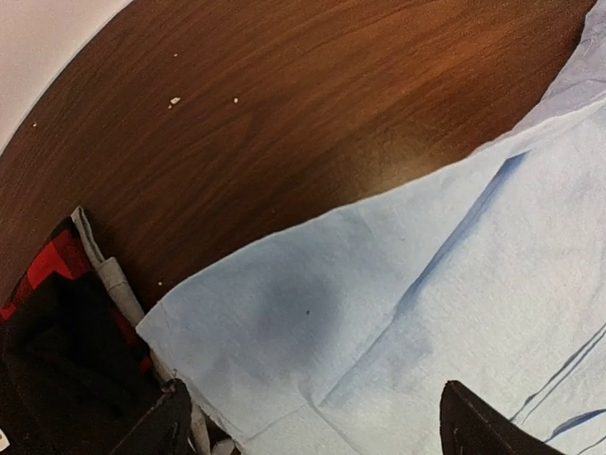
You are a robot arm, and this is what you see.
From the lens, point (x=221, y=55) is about 0.218 meters away.
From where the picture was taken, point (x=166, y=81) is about 0.225 meters away.
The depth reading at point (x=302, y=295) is 0.178 meters.
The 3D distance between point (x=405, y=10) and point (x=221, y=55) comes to 0.149 meters.
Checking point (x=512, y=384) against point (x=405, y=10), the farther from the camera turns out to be point (x=405, y=10).
